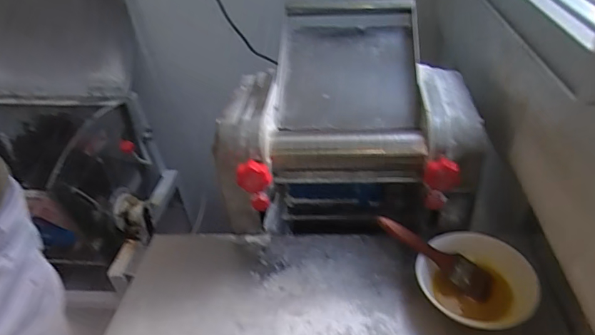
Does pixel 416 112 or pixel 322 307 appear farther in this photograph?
pixel 416 112

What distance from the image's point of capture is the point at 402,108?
725 millimetres

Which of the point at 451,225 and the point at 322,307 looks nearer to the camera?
the point at 322,307

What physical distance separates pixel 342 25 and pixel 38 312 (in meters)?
0.632

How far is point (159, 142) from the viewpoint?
1297 millimetres

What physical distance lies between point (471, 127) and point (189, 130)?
0.877 m

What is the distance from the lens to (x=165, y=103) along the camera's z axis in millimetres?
1216

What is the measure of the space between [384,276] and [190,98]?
30.56 inches

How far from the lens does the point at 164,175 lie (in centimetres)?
123.2

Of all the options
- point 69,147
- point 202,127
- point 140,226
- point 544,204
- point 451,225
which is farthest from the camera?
point 202,127

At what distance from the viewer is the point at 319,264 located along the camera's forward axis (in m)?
0.622

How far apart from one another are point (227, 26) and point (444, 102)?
1.637 feet

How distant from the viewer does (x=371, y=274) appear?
60.2 cm

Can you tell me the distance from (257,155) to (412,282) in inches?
11.02

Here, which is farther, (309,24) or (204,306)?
(309,24)

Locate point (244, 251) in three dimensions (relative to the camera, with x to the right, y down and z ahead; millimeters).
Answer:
(-81, 131, 653)

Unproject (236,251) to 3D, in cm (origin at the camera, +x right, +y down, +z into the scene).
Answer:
(-9.3, 13.1, 65.4)

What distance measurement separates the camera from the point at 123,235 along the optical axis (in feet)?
3.473

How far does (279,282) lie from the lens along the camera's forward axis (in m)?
0.598

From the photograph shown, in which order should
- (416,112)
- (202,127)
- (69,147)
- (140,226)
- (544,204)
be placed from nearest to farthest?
(544,204)
(416,112)
(69,147)
(140,226)
(202,127)

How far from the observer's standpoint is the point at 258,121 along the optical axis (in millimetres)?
577

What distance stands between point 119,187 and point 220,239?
1.650 feet

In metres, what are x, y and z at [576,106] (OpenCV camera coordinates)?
(0.269, -0.059, 0.390)
